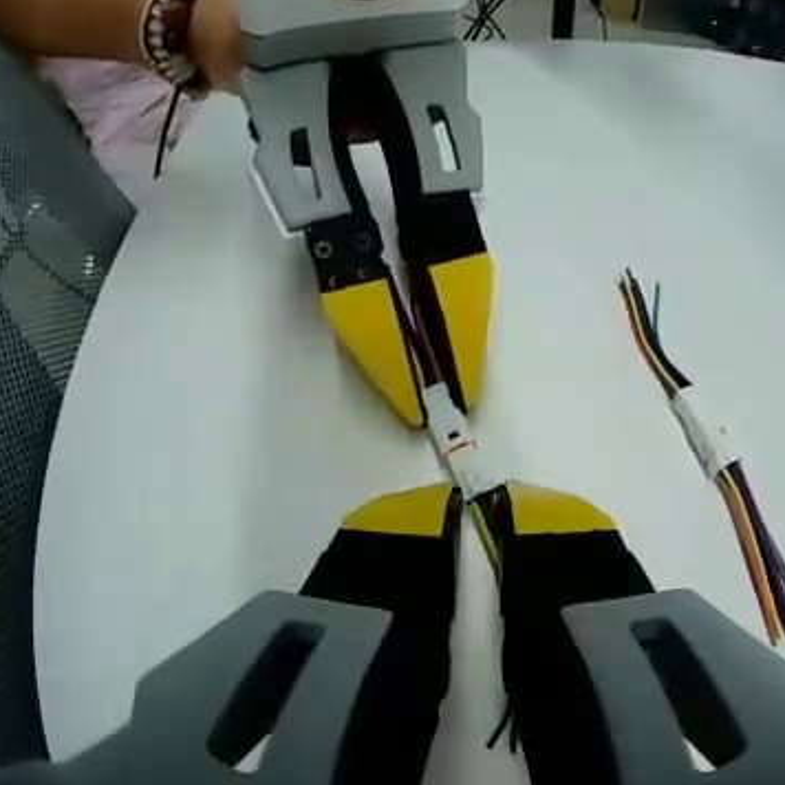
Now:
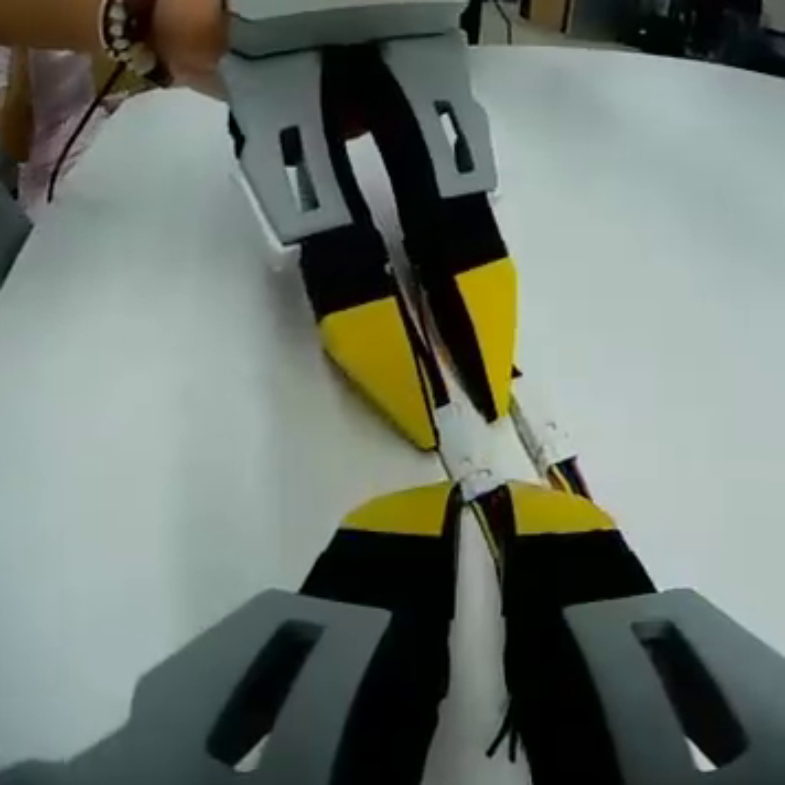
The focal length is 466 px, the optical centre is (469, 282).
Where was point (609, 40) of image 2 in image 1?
[682, 31]
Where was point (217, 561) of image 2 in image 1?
hidden
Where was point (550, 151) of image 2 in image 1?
[672, 158]
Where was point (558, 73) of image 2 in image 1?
[661, 74]
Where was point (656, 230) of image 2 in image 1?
[777, 246]
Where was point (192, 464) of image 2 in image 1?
[367, 475]
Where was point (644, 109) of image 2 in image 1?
[747, 116]
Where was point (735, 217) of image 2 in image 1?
out of view
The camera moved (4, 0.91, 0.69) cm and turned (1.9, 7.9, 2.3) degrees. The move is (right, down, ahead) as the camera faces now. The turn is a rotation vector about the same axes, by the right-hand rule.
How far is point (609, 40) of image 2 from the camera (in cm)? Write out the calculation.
In image 1: (682, 31)
Lens distortion: too large to triangulate
Depth by eye ≈ 441.4 cm
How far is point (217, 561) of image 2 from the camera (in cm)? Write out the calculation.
In image 1: hidden, so can't triangulate
Depth by eye ≈ 9.9 cm
